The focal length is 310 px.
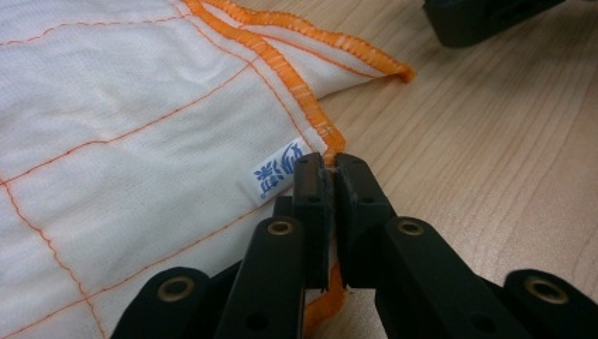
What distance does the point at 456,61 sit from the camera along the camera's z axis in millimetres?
143

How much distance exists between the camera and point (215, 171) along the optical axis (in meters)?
0.100

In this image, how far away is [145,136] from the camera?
0.348 ft

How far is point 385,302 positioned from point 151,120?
3.79 inches

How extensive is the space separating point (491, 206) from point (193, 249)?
0.103 m

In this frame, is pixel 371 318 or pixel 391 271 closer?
pixel 391 271

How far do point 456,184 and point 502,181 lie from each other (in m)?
0.018

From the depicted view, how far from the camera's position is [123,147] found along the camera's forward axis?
0.337ft

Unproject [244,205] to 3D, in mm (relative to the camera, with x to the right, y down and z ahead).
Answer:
(-17, 11, 97)

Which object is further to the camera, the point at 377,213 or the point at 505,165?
the point at 505,165

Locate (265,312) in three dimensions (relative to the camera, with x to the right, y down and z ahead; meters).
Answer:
(-0.005, 0.023, 0.049)

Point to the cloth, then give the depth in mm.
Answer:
[141,120], 110 mm

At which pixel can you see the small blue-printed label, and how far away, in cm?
[277,171], 10.0 cm

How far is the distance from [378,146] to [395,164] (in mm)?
10

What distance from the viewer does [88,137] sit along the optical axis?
4.12 inches

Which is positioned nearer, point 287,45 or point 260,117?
point 260,117

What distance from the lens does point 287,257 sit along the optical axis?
0.062 metres

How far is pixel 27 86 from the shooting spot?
0.366ft

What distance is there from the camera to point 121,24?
0.452ft
